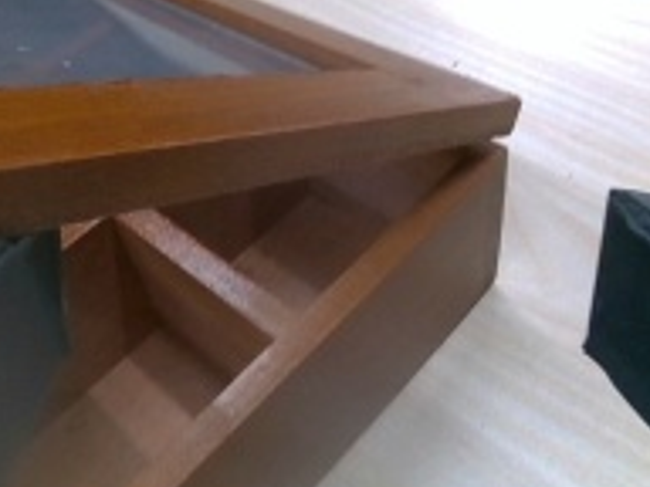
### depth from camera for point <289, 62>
~19.5 cm.

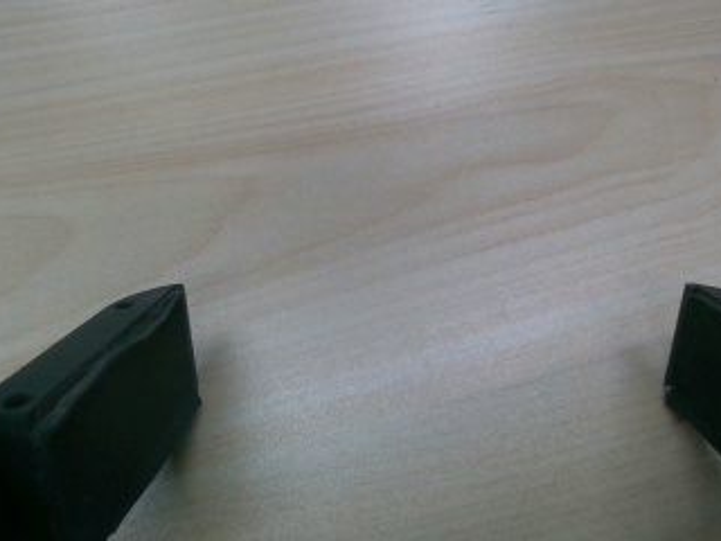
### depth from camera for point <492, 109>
~13.0 cm.

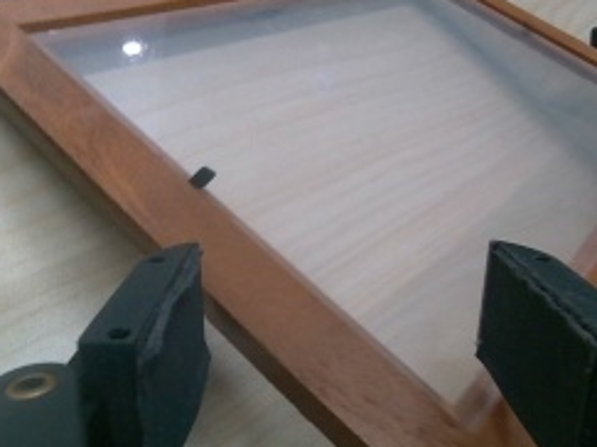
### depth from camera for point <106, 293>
~13.2 cm.

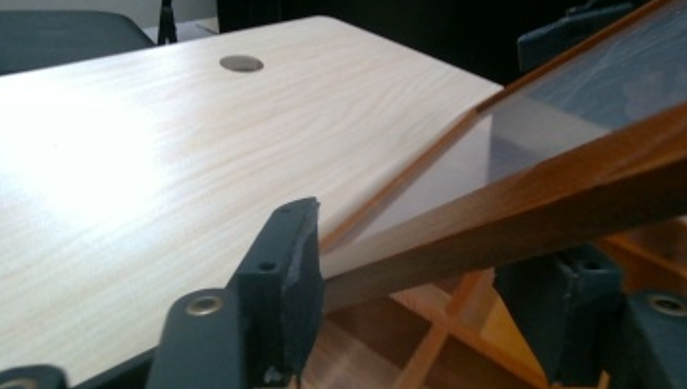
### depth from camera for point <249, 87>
~45.3 cm.

